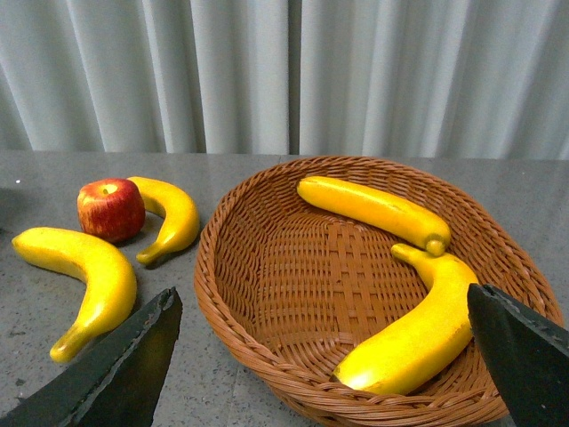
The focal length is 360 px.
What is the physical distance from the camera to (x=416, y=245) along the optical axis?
1.139ft

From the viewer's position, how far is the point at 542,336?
73 millimetres

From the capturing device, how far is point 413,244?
1.160ft

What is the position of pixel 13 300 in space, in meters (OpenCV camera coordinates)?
(-0.248, 0.075, 0.320)

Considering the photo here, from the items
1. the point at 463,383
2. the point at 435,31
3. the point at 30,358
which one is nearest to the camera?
the point at 463,383

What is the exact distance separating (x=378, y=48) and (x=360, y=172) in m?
0.253

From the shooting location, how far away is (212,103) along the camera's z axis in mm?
616

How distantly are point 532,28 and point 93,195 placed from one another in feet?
2.173

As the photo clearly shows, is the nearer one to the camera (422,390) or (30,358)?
(422,390)

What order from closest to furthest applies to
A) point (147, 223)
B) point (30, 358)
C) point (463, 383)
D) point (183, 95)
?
point (463, 383) < point (30, 358) < point (147, 223) < point (183, 95)

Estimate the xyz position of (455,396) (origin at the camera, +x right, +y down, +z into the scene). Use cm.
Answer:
(8.3, 8.7, 17.0)

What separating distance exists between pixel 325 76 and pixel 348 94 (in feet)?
0.177

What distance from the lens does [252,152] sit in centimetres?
67.2

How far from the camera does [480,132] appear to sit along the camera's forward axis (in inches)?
25.10

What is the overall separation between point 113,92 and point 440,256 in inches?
22.95

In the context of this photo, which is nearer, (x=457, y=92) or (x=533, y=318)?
(x=533, y=318)

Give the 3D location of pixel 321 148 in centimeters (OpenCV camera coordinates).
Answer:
(6.7, -12.9, 65.5)

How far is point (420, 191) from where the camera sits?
393 mm

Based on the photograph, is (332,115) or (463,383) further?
(332,115)

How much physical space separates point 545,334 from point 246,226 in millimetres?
291

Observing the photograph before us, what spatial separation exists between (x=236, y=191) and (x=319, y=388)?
22.0 centimetres

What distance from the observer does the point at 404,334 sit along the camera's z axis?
22.9cm

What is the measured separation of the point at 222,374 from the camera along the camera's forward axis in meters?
0.254
